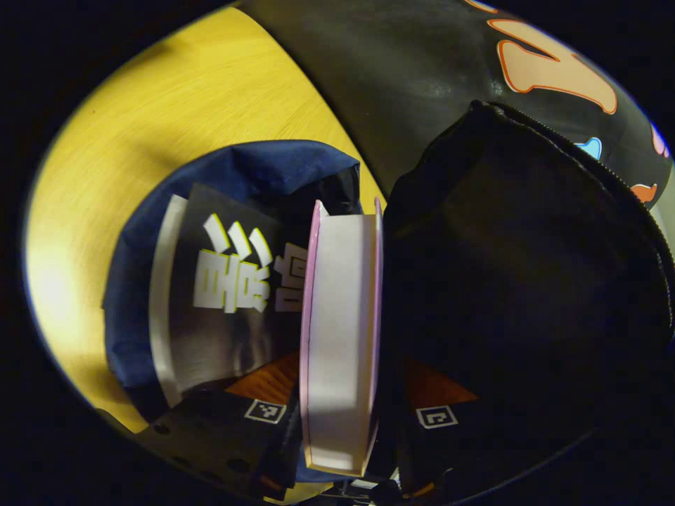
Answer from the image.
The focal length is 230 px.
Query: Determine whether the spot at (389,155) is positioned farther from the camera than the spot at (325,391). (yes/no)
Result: yes
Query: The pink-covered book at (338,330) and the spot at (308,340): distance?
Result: 1.4 cm
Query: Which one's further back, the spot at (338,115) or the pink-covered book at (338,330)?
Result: the spot at (338,115)
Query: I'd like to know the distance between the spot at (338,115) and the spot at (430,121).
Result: 18.0 cm
